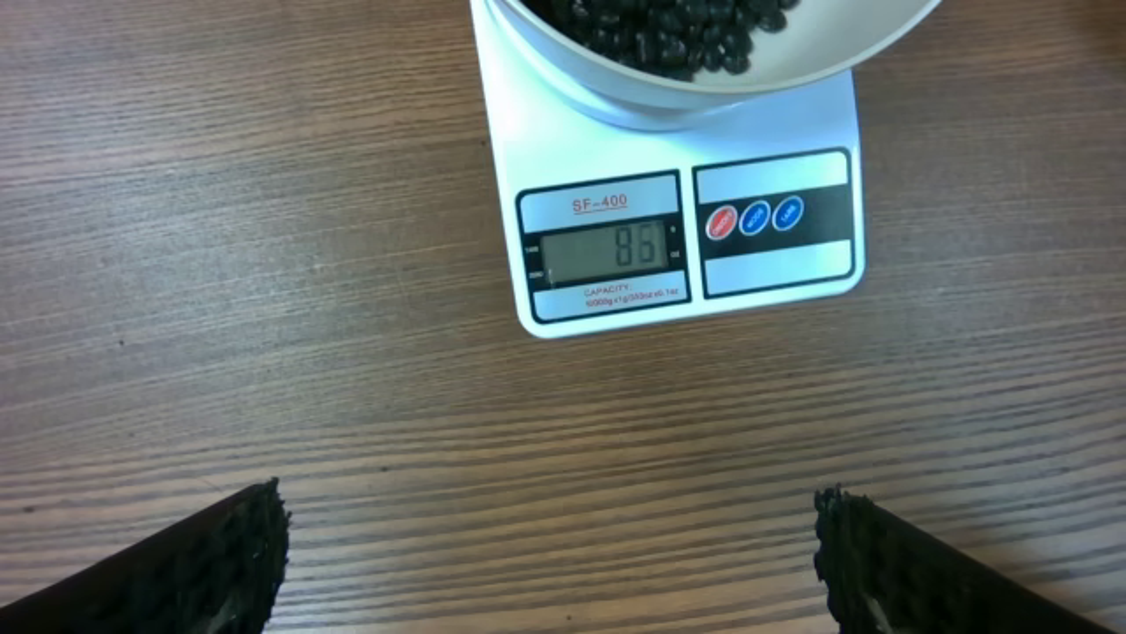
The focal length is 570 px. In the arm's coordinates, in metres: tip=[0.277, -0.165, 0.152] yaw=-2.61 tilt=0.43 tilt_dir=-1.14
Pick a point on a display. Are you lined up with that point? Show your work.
Display: at (620, 249)
Where the gripper would land: (545, 383)
Offset right in the image ≈ 0.030 m
Offset up in the image ≈ 0.059 m
Image right, in the arm's axes = (cos(yaw), sin(yaw)) = (cos(-2.61), sin(-2.61)) = (-0.862, -0.507)
Image up, in the arm's axes = (-sin(yaw), cos(yaw)) = (0.507, -0.862)
Move = offset right × image right + offset up × image up = 0.030 × (-0.862, -0.507) + 0.059 × (0.507, -0.862) = (0.004, -0.066) m
Target = tip + move = (0.277, -0.165) + (0.004, -0.066) = (0.281, -0.231) m
Length of the move = √(0.004² + (-0.066)²) = 0.066 m
Lined up (within 0.02 m)? 0.066 ≥ 0.02, so no
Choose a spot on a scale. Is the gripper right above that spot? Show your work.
Scale: at (690, 221)
Where the gripper would land: (545, 383)
Offset right in the image ≈ 0.059 m
Offset up in the image ≈ 0.071 m
Image right, in the arm's axes = (cos(yaw), sin(yaw)) = (cos(-2.61), sin(-2.61)) = (-0.862, -0.507)
Image up, in the arm's axes = (-sin(yaw), cos(yaw)) = (0.507, -0.862)
Move = offset right × image right + offset up × image up = 0.059 × (-0.862, -0.507) + 0.071 × (0.507, -0.862) = (-0.015, -0.091) m
Target = tip + move = (0.277, -0.165) + (-0.015, -0.091) = (0.262, -0.256) m
Length of the move = √((-0.015)² + (-0.091)²) = 0.092 m
Lined up (within 0.02 m)? 0.092 ≥ 0.02, so no
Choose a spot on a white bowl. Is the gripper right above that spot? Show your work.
White bowl: at (838, 32)
Where the gripper would land: (545, 383)
Offset right in the image ≈ 0.094 m
Offset up in the image ≈ 0.127 m
Image right, in the arm's axes = (cos(yaw), sin(yaw)) = (cos(-2.61), sin(-2.61)) = (-0.862, -0.507)
Image up, in the arm's axes = (-sin(yaw), cos(yaw)) = (0.507, -0.862)
Move = offset right × image right + offset up × image up = 0.094 × (-0.862, -0.507) + 0.127 × (0.507, -0.862) = (-0.017, -0.157) m
Target = tip + move = (0.277, -0.165) + (-0.017, -0.157) = (0.260, -0.322) m
Length of the move = √((-0.017)² + (-0.157)²) = 0.158 m
Lined up (within 0.02 m)? 0.158 ≥ 0.02, so no
